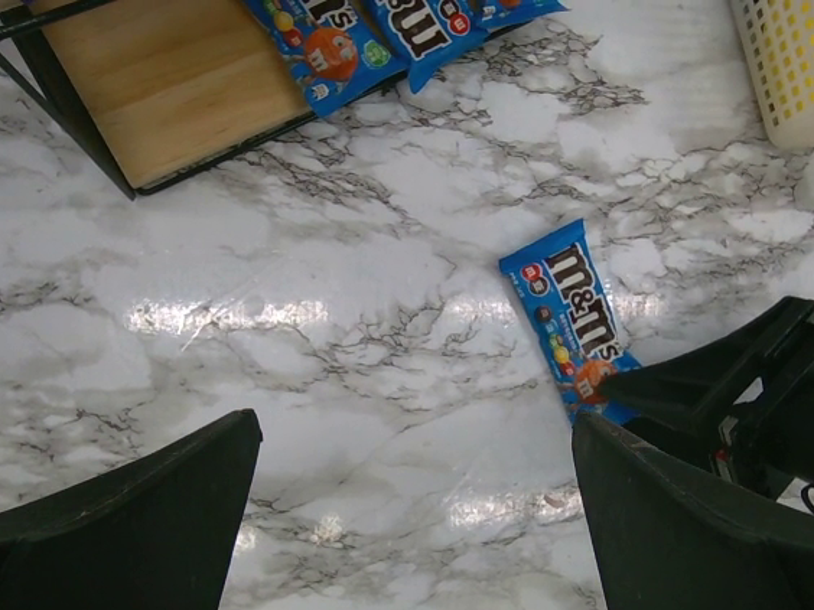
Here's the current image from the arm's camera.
the basket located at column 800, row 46 left/right of gripper = Right
the basket along-axis offset from fingertips = 30.9 cm
distance, fingertips to the thin blue packet located at column 427, row 32 = 28.8 cm
